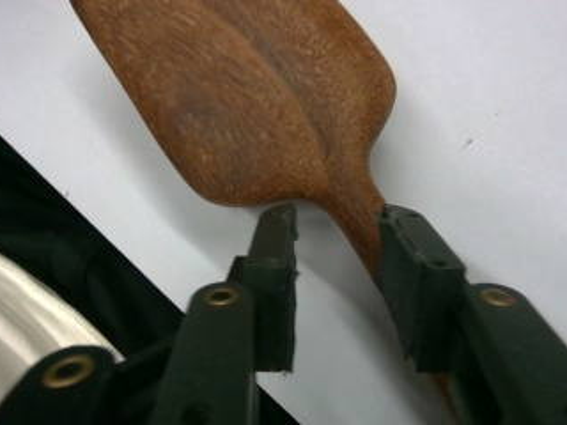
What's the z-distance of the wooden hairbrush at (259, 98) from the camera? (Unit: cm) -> 12.5
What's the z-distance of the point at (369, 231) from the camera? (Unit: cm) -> 9.9
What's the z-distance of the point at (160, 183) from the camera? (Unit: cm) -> 16.5
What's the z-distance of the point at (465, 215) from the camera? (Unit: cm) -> 13.9
